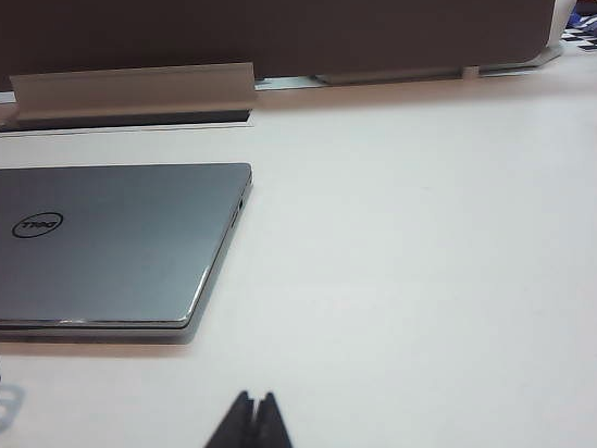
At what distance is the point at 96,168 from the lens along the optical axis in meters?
0.511

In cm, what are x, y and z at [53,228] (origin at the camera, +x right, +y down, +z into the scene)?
(-20.2, 0.4, 41.2)

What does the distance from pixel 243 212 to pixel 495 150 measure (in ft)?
0.904

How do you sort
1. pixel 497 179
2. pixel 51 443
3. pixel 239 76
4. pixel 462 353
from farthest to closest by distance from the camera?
pixel 239 76 > pixel 497 179 > pixel 462 353 > pixel 51 443

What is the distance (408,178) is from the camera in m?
0.481

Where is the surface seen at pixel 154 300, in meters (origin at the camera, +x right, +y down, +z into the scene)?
(-0.093, 0.050, 0.324)

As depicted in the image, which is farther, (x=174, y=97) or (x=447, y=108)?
(x=174, y=97)

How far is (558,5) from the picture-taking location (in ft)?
2.391

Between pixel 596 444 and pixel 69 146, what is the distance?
0.617m

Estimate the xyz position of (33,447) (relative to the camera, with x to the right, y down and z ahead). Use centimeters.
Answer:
(-13.8, 11.7, 26.1)

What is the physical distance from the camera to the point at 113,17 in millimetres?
708

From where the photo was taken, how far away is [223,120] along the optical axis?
0.669 m

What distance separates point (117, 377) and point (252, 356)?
8.0cm

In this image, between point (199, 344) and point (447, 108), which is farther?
point (447, 108)

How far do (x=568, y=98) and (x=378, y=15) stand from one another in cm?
27.2

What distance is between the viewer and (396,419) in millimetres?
257

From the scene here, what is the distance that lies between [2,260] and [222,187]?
181 millimetres

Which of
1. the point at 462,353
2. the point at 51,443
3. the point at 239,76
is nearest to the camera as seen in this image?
the point at 51,443

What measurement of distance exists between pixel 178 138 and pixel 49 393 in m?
0.389

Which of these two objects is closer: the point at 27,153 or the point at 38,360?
the point at 38,360

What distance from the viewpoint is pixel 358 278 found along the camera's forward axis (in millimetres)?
357

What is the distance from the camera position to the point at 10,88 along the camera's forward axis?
2.572 feet

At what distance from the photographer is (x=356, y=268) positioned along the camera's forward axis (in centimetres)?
36.7
